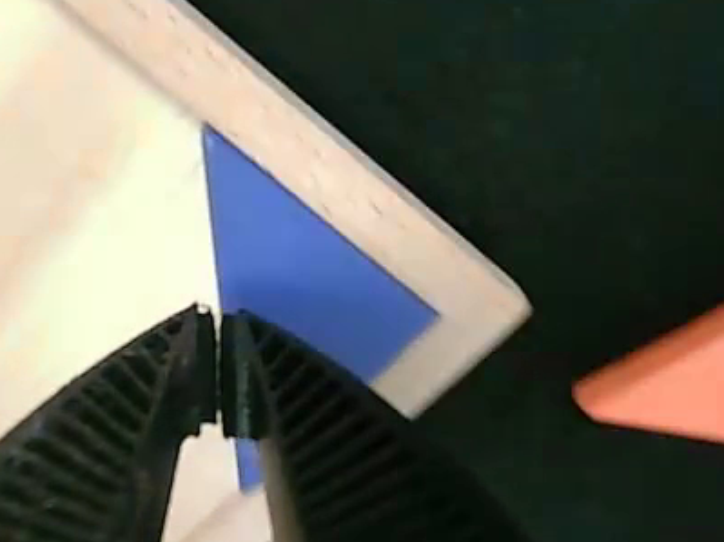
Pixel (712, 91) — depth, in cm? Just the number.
14.7
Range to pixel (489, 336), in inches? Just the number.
6.0
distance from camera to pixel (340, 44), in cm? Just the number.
13.7
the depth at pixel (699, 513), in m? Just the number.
0.187
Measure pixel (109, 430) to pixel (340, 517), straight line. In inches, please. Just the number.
1.2
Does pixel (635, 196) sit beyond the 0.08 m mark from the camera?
yes
